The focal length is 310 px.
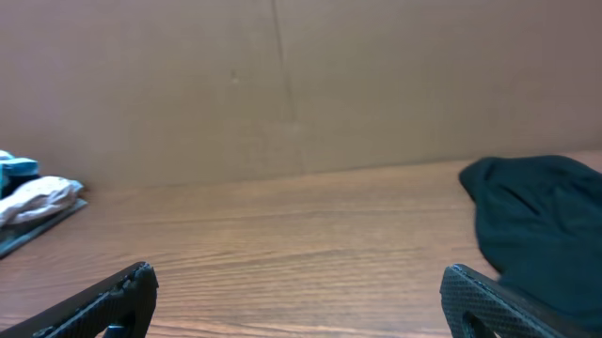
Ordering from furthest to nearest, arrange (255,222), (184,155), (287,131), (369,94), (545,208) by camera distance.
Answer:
(184,155)
(287,131)
(369,94)
(255,222)
(545,208)

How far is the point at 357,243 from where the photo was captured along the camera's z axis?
0.42 meters

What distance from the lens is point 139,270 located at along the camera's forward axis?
86 mm

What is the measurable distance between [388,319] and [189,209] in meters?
0.43

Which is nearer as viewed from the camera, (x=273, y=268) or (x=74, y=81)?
(x=273, y=268)

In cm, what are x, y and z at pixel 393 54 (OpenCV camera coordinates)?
(16.4, -19.5, 52.3)

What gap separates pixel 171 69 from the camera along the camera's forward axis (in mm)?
596

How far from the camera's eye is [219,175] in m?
0.70

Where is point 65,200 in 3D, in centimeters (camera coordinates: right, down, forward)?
(-50.2, 7.1, 65.1)

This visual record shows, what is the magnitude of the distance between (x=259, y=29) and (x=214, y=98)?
162 mm

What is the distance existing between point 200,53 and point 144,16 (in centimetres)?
11.9

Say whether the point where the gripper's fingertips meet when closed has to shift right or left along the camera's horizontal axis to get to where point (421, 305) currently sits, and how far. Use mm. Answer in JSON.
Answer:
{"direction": "right", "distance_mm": 126}

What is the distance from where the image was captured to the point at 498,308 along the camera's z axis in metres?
0.07

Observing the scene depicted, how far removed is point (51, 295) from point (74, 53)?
463 millimetres

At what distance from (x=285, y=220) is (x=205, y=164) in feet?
0.93

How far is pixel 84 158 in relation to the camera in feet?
2.43

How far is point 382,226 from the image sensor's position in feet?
1.44

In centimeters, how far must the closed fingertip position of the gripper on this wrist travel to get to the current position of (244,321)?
27.4

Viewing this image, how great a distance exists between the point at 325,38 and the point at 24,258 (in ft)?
2.15

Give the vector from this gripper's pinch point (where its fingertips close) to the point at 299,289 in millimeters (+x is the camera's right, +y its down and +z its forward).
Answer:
(2, 108, 262)

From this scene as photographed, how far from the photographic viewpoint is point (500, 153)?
1.881 feet

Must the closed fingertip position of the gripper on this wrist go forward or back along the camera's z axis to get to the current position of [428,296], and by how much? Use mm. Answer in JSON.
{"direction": "forward", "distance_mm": 222}

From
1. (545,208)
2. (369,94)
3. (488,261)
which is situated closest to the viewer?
(488,261)

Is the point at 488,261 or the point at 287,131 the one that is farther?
the point at 287,131

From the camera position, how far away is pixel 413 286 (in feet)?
1.08

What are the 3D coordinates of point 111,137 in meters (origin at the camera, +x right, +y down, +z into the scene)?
(-0.430, -0.069, 0.697)
